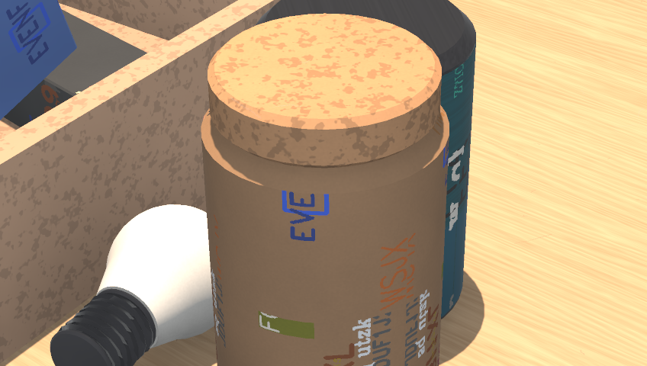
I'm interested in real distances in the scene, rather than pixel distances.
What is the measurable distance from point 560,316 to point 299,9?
0.481 ft

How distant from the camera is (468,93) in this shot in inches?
18.00

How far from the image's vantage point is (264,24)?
0.402m

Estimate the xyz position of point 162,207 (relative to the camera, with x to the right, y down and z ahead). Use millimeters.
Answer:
(-56, 8, 484)

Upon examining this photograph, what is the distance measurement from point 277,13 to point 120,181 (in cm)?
9.3

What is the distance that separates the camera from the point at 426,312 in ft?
1.329

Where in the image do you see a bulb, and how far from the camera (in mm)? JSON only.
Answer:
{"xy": [144, 291], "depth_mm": 460}

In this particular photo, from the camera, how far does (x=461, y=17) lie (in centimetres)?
46.1

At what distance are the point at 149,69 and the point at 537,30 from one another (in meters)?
0.254

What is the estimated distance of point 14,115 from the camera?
61.1 cm

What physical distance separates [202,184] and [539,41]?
21.3cm

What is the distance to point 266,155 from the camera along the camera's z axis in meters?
0.365

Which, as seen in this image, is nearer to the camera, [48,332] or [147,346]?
[147,346]

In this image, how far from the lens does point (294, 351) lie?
0.395 m

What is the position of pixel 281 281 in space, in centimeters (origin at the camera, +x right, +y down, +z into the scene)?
(-1.1, 2.7, 38.2)

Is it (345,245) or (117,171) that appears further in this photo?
(117,171)

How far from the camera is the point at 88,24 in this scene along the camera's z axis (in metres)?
0.620
